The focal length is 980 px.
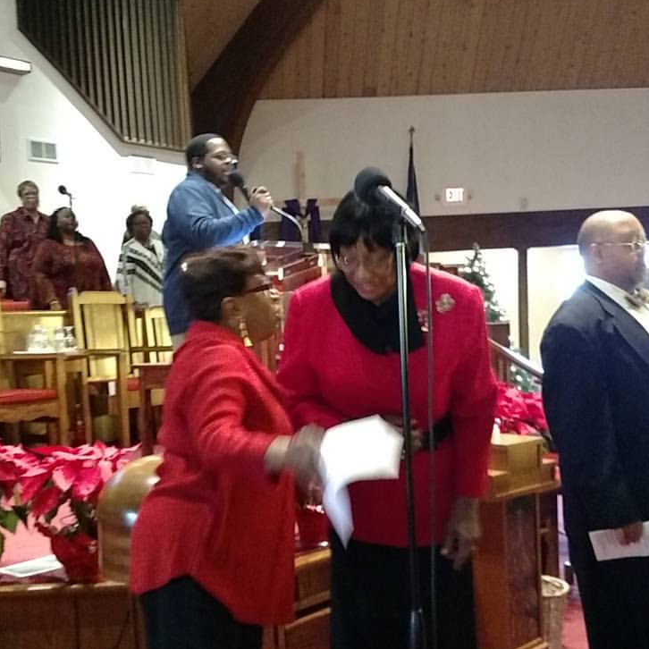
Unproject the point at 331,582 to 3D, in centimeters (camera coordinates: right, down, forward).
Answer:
(1, 52, 196)

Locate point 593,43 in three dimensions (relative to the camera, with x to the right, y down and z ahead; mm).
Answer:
(2595, -2712, 9635)

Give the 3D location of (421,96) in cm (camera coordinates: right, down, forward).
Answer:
(97, -229, 998)

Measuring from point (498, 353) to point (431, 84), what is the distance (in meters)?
5.85

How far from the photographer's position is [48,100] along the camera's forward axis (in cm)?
756

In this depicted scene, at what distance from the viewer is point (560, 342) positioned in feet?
7.53

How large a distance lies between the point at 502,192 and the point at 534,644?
7620mm

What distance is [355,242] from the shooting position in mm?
1743

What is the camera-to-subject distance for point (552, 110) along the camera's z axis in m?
9.99

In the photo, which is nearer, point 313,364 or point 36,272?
point 313,364

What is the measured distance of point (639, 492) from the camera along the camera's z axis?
2.29 m

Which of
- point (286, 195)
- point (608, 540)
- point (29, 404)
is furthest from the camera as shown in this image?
point (286, 195)

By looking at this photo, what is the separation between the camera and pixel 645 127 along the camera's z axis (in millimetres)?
10008

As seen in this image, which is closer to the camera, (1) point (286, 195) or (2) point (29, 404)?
(2) point (29, 404)

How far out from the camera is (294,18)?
9057 millimetres

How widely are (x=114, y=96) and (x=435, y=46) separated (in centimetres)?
328

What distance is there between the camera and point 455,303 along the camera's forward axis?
183cm

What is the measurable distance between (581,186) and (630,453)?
26.5 feet

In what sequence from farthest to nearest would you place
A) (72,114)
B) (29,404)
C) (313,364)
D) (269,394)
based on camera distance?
1. (72,114)
2. (29,404)
3. (313,364)
4. (269,394)

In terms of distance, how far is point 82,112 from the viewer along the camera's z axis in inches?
308

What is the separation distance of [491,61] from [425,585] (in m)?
8.59

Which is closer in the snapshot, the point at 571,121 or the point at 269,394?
the point at 269,394

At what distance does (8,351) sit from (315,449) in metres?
4.70
